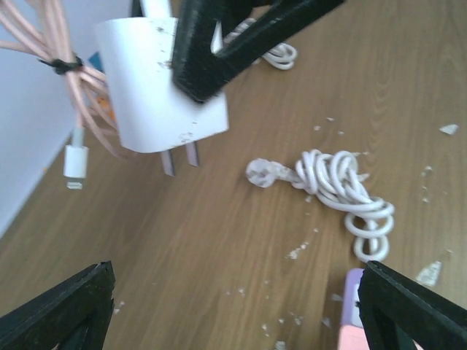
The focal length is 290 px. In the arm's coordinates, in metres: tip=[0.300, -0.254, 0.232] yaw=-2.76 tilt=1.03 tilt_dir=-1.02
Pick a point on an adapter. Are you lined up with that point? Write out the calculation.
Adapter: at (157, 95)
Going straight down, the gripper lands at: (298, 330)
Error right in the picture ≈ -0.015 m
Error up in the picture ≈ 0.051 m
Picture right, in the arm's axes = (cos(yaw), sin(yaw)) = (cos(-2.76), sin(-2.76)) = (-0.928, -0.372)
Picture up, in the arm's axes = (-sin(yaw), cos(yaw)) = (0.372, -0.928)
Move = error right * picture right + error up * picture up = -0.015 * (-0.928, -0.372) + 0.051 * (0.372, -0.928) = (0.033, -0.042) m
Target = tip + move = (0.300, -0.254) + (0.033, -0.042) = (0.333, -0.296) m
Length of the move = sqrt(0.033^2 + (-0.042)^2) = 0.053 m
Lined up (within 0.02 m)? 0.053 >= 0.02, so no
